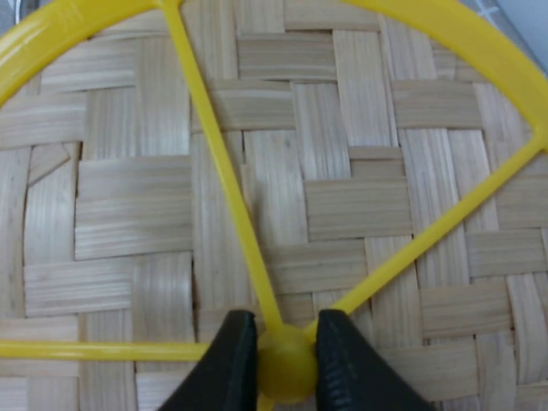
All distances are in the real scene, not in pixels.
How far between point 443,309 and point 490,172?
4.1cm

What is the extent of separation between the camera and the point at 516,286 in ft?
0.474

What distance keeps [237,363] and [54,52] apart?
0.100m

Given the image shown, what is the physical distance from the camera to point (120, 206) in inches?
5.18

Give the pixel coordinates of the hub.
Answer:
[286,365]

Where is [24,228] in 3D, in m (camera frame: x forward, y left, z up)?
(0.130, 0.064, -0.006)

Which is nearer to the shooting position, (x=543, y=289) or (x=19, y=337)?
(x=19, y=337)

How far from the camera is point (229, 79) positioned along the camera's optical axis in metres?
0.143

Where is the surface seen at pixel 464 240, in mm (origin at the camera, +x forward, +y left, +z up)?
(144, -52, -9)

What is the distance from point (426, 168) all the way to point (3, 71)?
0.386 feet

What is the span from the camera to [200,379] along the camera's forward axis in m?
0.086

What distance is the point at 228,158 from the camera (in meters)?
0.136

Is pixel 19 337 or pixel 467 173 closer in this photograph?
pixel 19 337

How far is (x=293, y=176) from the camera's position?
0.139 m

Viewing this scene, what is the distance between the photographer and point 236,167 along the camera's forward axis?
13.7cm

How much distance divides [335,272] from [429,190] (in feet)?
0.115

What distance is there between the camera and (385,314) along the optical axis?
13.6cm
